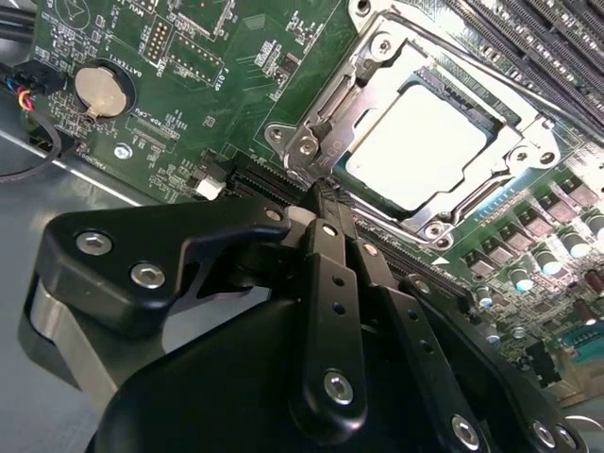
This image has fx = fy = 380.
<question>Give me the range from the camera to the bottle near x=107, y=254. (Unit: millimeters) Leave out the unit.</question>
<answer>not found</answer>
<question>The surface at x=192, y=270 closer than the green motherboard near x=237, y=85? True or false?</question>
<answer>true</answer>
